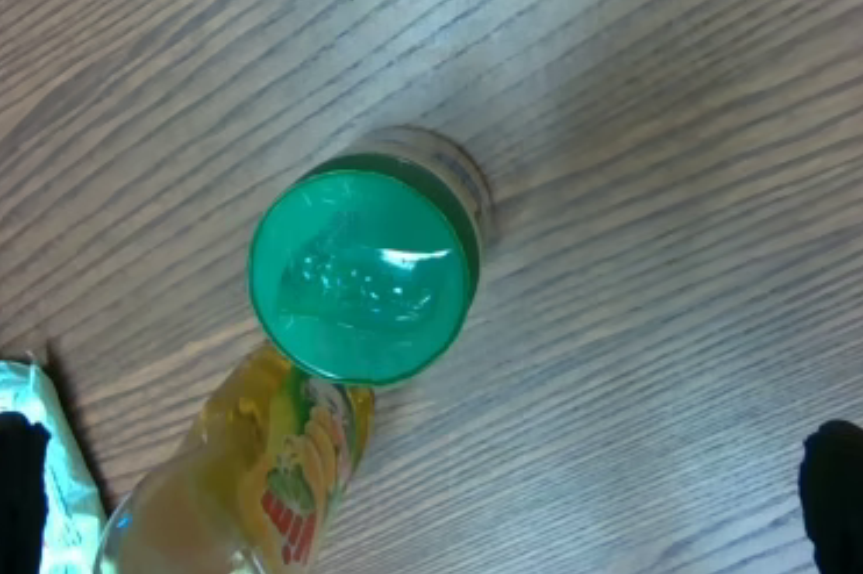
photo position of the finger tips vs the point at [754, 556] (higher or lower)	higher
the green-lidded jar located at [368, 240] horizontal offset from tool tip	left: 2 centimeters
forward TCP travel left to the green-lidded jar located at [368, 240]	11 centimeters
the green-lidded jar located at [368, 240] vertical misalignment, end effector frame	down: 3 centimeters
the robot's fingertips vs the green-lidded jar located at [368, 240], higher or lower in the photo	lower
